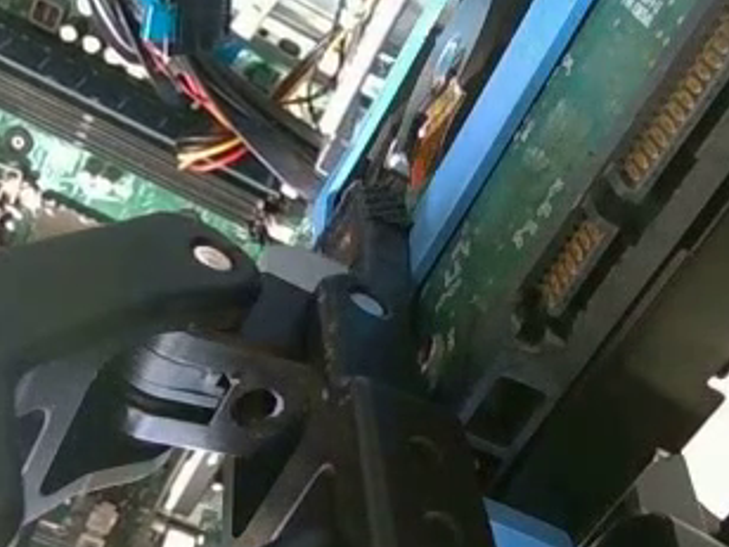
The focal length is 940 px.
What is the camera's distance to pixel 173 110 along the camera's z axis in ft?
1.210

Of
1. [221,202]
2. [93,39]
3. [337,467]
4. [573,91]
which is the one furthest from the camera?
[221,202]

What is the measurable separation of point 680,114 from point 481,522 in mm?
46

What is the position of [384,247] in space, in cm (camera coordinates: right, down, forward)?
(0.3, -0.4, 14.2)

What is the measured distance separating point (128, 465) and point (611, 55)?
7.2 cm

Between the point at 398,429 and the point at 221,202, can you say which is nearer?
the point at 398,429

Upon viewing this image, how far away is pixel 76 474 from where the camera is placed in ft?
0.318

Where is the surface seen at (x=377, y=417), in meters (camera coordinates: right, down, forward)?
(0.001, 0.014, 0.091)

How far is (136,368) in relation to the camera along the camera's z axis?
10.2 cm

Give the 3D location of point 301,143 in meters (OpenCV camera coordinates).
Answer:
(-0.020, -0.043, 0.315)

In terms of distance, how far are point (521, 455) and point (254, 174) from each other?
0.276 meters

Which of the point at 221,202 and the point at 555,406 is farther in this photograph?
the point at 221,202

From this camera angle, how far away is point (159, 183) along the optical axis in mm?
390

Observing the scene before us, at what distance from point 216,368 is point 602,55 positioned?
58 mm

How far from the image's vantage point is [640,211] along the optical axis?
10.0 centimetres

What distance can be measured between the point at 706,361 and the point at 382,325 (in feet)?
0.129

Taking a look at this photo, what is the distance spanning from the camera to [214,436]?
107 mm

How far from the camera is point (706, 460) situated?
471 millimetres

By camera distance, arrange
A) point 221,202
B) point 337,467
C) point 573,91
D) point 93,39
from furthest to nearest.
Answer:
point 221,202
point 93,39
point 573,91
point 337,467

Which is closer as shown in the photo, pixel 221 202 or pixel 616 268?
pixel 616 268

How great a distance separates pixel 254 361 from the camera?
105mm

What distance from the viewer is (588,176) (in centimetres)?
10.3

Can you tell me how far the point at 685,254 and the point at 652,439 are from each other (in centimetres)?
2.4
